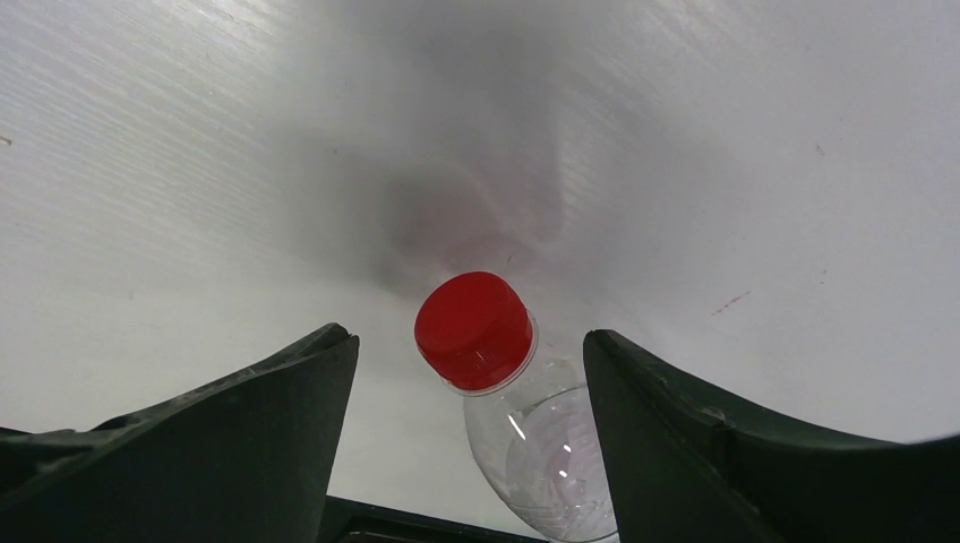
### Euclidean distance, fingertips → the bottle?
around 78 millimeters

